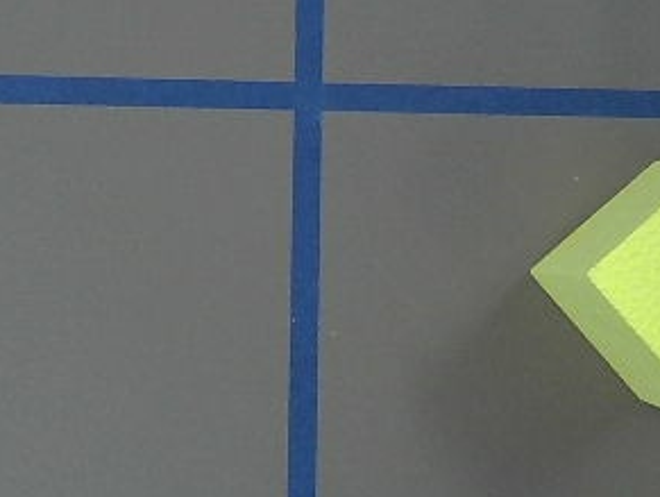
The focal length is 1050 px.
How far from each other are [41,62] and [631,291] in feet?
0.689

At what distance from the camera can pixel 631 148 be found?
0.382 metres

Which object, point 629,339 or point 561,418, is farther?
point 561,418

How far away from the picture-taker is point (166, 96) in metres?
0.366

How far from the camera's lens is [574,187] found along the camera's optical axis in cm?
38.0

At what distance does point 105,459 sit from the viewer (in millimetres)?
367

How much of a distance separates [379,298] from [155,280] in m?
0.079

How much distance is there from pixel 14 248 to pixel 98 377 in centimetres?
5.4

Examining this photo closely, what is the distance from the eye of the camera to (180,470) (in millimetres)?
369

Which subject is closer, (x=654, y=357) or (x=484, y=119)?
(x=654, y=357)

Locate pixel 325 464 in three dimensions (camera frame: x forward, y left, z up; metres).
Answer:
(0.374, 0.002, -0.075)

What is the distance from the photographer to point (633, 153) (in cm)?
38.2

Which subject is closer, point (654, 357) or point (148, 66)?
point (654, 357)

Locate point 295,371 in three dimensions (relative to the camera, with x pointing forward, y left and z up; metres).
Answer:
(0.372, 0.012, -0.043)

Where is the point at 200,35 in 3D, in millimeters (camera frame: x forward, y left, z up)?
(367, 46, 75)

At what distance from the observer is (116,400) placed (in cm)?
36.7

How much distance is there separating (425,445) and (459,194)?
9.0 centimetres

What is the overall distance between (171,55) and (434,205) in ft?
0.351

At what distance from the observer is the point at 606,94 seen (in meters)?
0.380

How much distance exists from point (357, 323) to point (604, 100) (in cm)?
11.9

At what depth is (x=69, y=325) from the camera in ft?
1.197
